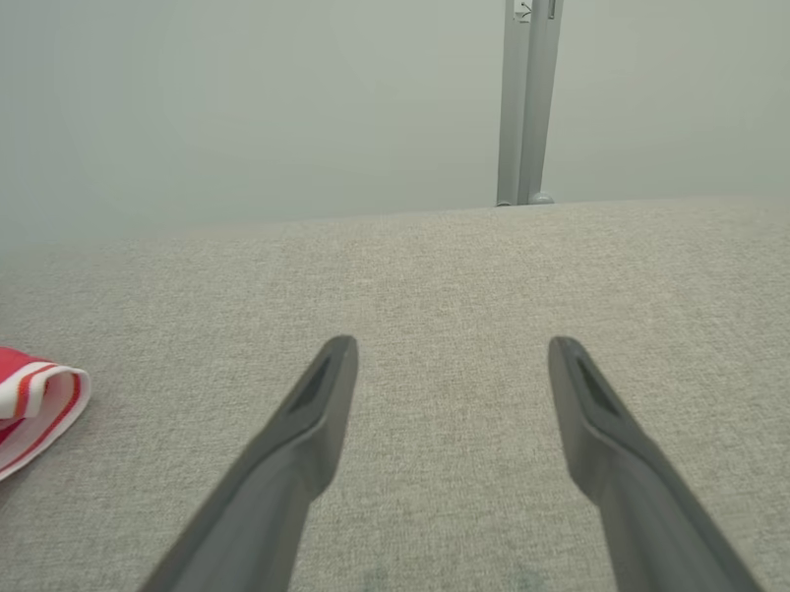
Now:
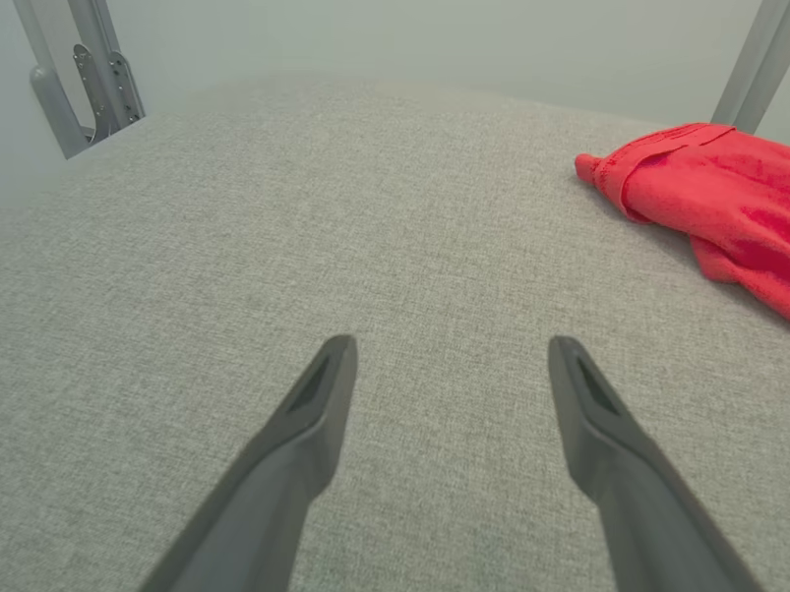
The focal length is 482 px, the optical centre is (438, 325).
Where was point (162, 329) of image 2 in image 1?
out of view
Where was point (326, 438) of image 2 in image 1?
on the gripper
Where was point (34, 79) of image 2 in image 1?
out of view
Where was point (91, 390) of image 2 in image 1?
out of view
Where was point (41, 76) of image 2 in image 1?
out of view
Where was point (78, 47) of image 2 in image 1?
out of view
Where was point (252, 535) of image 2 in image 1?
on the gripper
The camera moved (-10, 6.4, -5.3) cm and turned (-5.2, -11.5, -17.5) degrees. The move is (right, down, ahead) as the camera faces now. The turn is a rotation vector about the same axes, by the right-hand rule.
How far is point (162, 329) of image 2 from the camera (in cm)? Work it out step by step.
In image 1: out of view, so can't triangulate
Depth ≈ 18.1 cm
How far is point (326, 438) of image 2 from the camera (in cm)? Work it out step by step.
In image 1: it moves with the camera, so can't triangulate
Depth ≈ 8.6 cm
